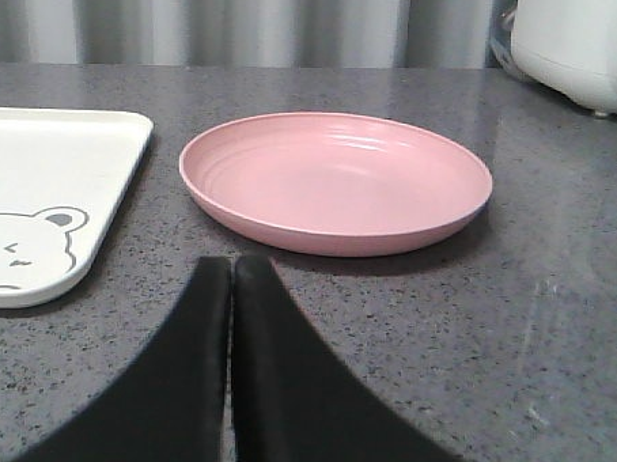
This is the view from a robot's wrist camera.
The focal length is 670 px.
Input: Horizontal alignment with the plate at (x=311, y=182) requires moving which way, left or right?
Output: right
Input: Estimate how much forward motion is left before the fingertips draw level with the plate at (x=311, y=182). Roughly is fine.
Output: roughly 31 cm
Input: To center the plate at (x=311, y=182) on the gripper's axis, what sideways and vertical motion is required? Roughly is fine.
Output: right by 5 cm, down by 12 cm
